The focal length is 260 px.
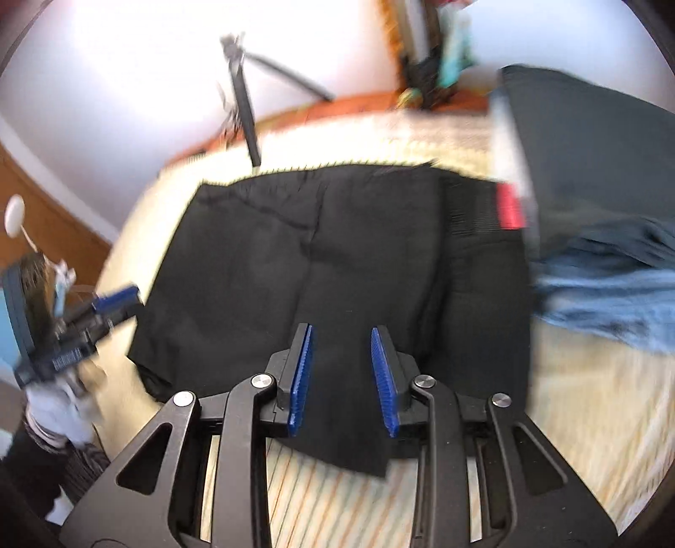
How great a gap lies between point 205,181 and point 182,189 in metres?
0.079

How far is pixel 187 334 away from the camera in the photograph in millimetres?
196

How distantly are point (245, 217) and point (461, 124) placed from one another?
224 mm

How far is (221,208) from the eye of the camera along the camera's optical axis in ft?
0.844

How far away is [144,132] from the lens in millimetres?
424

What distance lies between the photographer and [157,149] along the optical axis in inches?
18.76

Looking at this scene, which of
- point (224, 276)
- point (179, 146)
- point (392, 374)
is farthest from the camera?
point (179, 146)

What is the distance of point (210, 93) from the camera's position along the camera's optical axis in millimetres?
325

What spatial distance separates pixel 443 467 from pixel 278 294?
0.160 meters

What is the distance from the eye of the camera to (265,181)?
253 mm

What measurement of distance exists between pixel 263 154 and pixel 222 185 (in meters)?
0.062

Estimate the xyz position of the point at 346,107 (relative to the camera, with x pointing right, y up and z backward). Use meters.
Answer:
(0.011, 0.213, -0.304)

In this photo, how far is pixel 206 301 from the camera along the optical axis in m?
0.202

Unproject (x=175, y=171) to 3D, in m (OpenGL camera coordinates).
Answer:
(-0.335, 0.195, -0.432)

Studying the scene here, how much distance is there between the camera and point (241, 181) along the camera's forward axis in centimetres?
27.4

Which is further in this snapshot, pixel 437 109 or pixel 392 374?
pixel 437 109

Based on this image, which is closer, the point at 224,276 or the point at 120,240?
the point at 224,276
